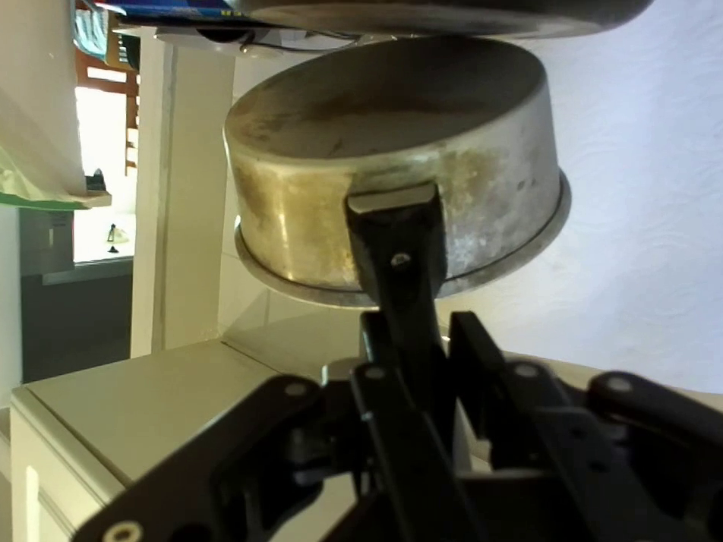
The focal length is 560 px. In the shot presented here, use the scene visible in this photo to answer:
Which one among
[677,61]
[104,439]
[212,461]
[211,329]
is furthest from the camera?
[211,329]

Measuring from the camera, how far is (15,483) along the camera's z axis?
2.106 ft

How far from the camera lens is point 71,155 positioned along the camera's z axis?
0.472 meters

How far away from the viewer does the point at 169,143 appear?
887 millimetres

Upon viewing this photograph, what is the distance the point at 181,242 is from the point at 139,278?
0.127 metres

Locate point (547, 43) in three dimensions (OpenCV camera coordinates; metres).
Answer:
(0.124, -0.153, 0.385)

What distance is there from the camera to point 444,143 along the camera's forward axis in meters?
0.150

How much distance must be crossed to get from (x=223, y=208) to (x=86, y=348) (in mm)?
3155

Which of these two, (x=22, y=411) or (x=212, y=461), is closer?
(x=212, y=461)

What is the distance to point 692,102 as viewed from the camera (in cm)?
35.6

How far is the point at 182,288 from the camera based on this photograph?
941mm

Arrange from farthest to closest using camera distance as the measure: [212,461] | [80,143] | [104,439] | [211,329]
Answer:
[211,329]
[104,439]
[80,143]
[212,461]

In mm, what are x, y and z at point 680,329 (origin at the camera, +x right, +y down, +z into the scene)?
(205, 38, 375)

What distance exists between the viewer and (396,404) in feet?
0.350

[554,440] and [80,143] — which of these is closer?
[554,440]

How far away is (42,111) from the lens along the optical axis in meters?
0.443

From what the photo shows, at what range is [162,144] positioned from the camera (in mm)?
880

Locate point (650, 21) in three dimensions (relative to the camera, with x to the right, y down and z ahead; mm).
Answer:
(175, -152, 355)

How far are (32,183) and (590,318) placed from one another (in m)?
0.424

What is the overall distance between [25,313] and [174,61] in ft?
4.343

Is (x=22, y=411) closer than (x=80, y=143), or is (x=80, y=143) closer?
(x=80, y=143)

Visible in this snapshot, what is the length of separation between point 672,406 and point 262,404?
0.081 metres

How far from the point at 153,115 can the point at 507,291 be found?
2.312 ft
